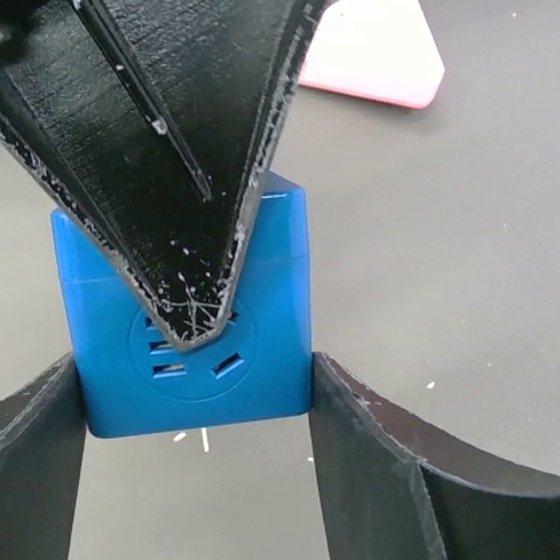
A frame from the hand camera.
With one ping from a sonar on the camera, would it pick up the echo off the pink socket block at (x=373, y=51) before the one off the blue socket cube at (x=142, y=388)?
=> no
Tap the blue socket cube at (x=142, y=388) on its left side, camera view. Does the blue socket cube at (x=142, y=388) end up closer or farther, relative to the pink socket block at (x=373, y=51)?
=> closer
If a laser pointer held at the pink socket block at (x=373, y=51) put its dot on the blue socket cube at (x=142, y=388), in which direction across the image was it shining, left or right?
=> left
